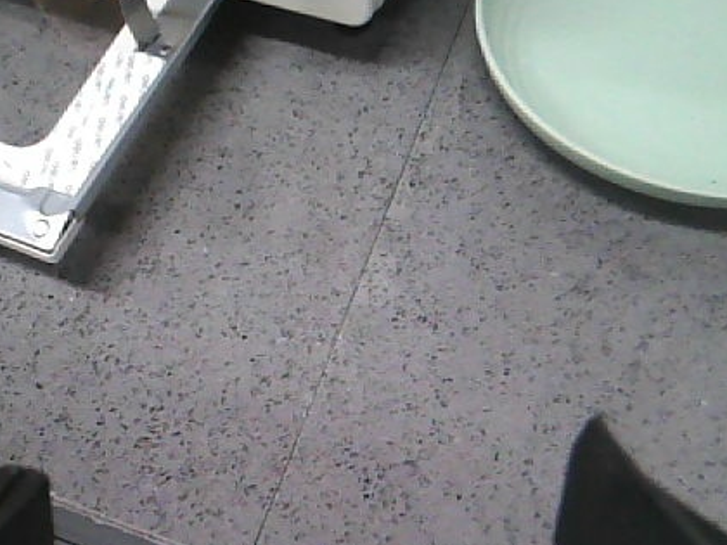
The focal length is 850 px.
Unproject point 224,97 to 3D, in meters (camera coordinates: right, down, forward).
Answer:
(-0.066, -0.082, 0.399)

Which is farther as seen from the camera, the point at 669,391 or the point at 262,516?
the point at 669,391

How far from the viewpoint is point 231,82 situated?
0.404 meters

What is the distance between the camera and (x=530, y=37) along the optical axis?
1.347ft

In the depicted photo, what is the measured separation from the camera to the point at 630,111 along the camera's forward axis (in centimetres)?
39.2

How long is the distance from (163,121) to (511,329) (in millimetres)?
183

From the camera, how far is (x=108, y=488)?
11.78 inches

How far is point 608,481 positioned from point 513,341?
23.3 centimetres

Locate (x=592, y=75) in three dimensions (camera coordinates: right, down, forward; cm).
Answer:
(10.3, -8.9, 40.2)

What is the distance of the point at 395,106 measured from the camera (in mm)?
397

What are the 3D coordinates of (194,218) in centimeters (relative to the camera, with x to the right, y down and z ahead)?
(-7.3, -2.3, 36.2)

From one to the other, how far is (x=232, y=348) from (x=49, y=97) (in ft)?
0.537

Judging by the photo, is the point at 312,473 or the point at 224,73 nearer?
the point at 312,473

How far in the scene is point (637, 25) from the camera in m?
0.420

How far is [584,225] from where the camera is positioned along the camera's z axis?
1.195 feet

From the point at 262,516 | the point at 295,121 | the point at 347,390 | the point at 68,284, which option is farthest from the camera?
the point at 295,121

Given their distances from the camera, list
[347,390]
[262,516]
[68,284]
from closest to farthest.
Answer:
[262,516], [347,390], [68,284]

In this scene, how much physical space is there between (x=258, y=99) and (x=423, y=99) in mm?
76

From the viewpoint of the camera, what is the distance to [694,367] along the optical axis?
331 millimetres

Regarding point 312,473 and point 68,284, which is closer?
point 312,473

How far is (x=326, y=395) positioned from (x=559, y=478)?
0.088 m

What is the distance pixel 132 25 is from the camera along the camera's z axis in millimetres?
349

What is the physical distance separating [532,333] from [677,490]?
74 millimetres
